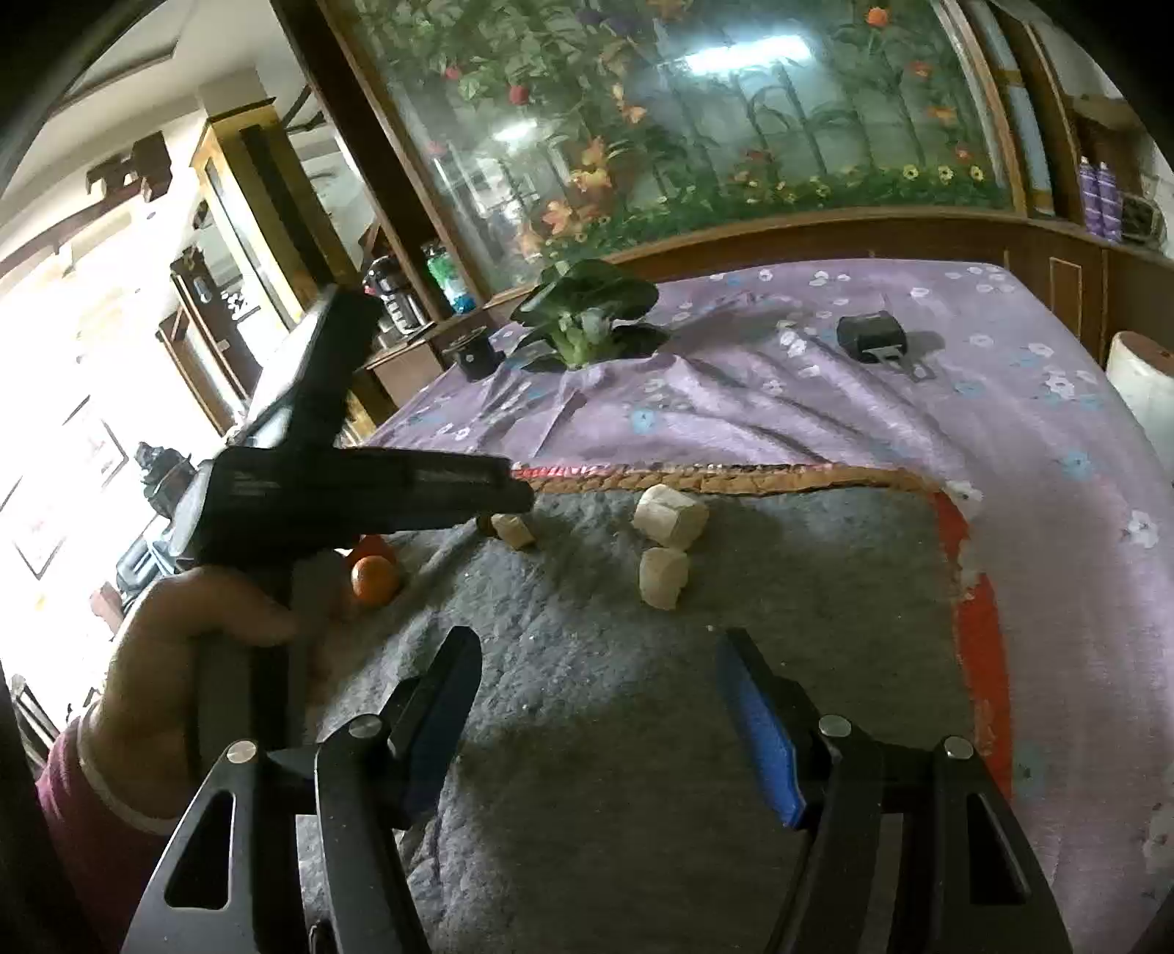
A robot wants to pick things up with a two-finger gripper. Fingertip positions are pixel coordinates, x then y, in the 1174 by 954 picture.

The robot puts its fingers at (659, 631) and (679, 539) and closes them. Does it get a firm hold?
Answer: No

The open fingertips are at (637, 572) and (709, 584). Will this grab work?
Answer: Yes

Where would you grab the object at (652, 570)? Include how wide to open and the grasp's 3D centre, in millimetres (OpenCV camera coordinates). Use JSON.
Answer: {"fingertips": [[622, 608], [715, 567]], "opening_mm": 45, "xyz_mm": [34, 29, 198]}

